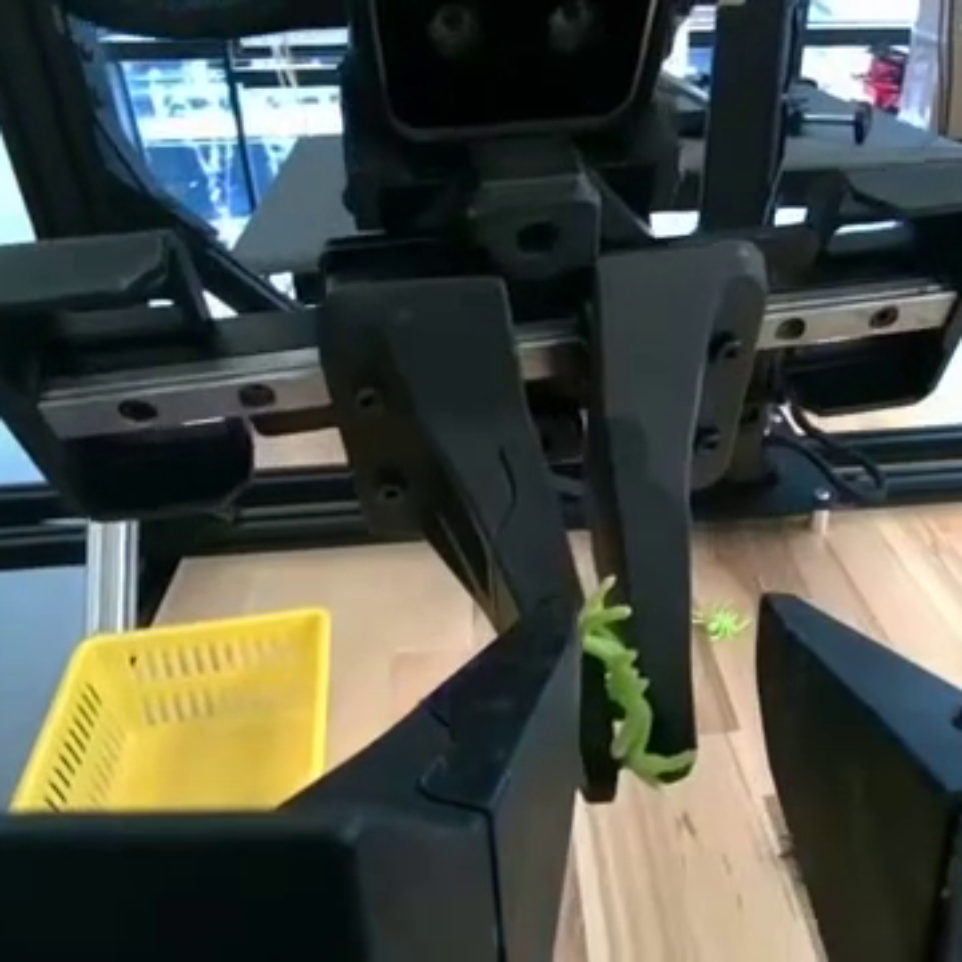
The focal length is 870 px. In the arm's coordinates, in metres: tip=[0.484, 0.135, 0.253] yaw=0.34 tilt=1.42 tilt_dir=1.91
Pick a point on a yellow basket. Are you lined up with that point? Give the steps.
Yellow basket: pixel (185, 709)
Spot straight below the gripper: (678, 697)
Gap right in the image ~ -0.218 m
Gap up in the image ~ 0.230 m
Image right, in the arm's axes = (cos(yaw), sin(yaw)) = (cos(0.34), sin(0.34)) = (0.943, 0.333)
Image up, in the arm's axes = (-sin(yaw), cos(yaw)) = (-0.333, 0.943)
Move = gap right * image right + gap up * image up = -0.218 * (0.943, 0.333) + 0.230 * (-0.333, 0.943) = (-0.282, 0.144) m
Goal = tip + move = (0.484, 0.135) + (-0.282, 0.144) = (0.202, 0.279) m
Distance to move = sqrt((-0.282)**2 + 0.144**2) = 0.317 m
Lined up (within 0.02 m)? 0.317 >= 0.02, so no
